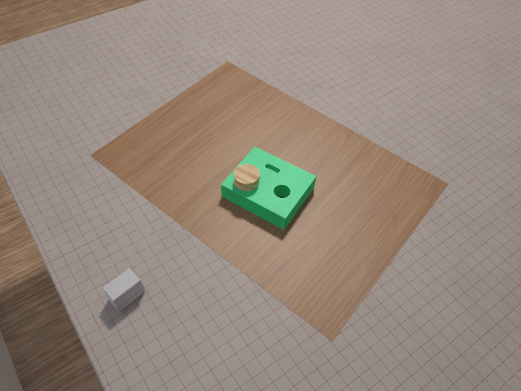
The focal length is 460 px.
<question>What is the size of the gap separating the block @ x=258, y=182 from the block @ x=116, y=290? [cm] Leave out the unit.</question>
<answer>17</answer>
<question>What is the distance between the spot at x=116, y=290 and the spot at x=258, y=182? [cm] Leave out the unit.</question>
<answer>23</answer>
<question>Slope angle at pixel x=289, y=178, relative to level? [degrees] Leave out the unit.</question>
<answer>0</answer>
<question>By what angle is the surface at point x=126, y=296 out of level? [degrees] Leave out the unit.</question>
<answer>89</answer>
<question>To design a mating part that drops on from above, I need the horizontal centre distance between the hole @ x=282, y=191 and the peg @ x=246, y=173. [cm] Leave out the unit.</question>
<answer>5</answer>
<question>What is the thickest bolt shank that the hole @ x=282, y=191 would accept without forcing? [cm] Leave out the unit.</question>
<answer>2</answer>
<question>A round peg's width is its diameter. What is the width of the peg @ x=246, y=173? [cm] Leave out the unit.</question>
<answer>4</answer>
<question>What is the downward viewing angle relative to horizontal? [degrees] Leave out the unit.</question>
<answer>53</answer>
